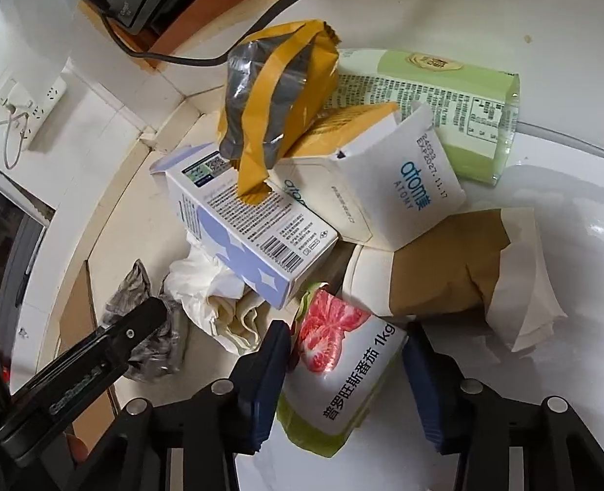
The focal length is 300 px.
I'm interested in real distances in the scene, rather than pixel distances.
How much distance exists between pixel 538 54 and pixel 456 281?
11.8cm

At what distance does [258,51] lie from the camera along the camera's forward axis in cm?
7.6

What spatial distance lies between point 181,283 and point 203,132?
0.867 feet

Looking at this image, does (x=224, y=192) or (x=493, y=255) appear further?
(x=224, y=192)

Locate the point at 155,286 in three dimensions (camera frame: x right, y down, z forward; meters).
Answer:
(-0.130, 0.034, 0.238)

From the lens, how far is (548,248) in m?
0.09

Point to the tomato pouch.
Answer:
(342, 372)

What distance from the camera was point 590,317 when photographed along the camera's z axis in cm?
6.9

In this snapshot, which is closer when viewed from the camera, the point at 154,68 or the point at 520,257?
the point at 520,257

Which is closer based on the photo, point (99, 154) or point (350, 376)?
point (350, 376)

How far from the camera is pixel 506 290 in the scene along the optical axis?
0.233 ft

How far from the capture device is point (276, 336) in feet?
0.33

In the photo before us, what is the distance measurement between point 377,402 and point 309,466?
0.147 ft

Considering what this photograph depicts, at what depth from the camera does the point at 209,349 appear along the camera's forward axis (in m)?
0.17

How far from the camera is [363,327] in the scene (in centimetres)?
9.3

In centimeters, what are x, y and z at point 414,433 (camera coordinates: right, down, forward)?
(4.0, 7.1, 9.0)

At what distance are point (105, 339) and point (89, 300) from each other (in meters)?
0.32

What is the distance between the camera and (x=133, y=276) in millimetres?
168
